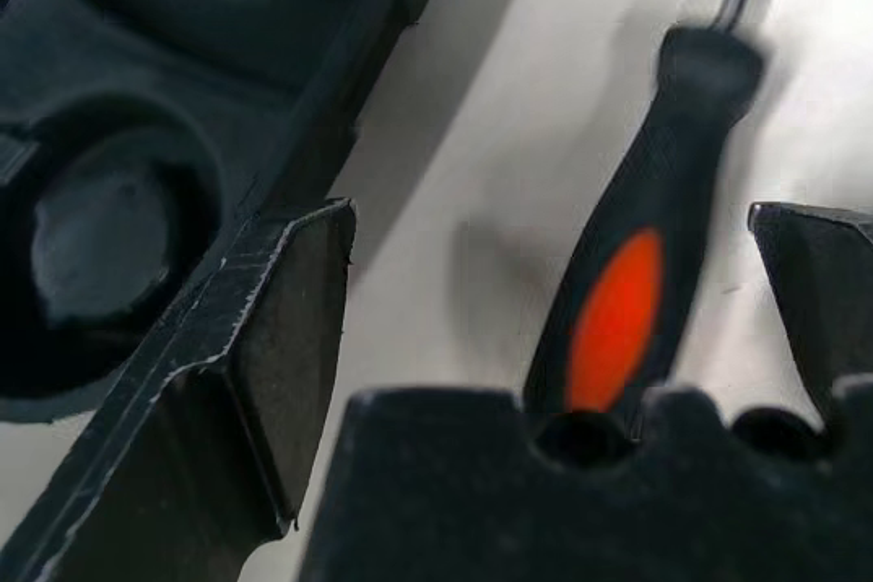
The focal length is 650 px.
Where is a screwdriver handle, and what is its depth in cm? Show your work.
Pixel: (620, 311)
Edges: (594, 212), (704, 249)
Size in the image = √((704 − 594)² + (249 − 212)²) = 116 px
Actual size ≈ 1.9 cm
Depth = focal length × actual size ÷ size in the image = 650 × 1.9 ÷ 116 = 10.6 cm
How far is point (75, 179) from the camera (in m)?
0.128
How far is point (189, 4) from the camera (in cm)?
14.5
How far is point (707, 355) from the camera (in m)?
0.117
